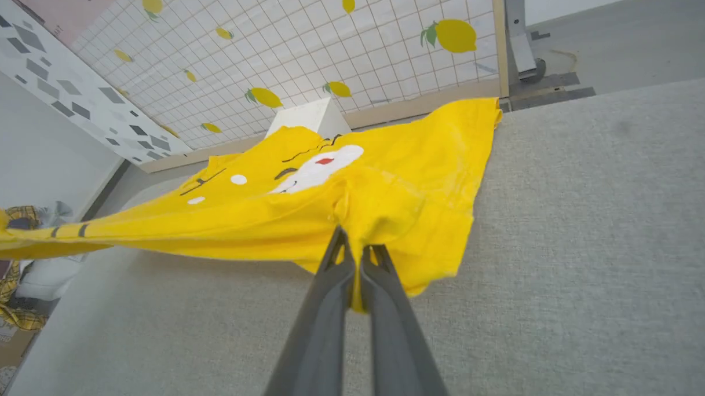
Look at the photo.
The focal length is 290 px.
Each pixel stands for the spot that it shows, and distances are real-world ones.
How far would I have to move to get from pixel [614, 285] to pixel [274, 337] in a straight line? A rough figure will do.
About 24 cm.
What's the distance to pixel [521, 345] from the camera position? A rough figure will do.
About 17 cm.
whether pixel [274, 337] is farther from the viewer than pixel [614, 285]
Yes or no?
Yes.
Which is nearest the camera out of pixel [398, 8] and pixel [563, 299]?
Pixel [563, 299].
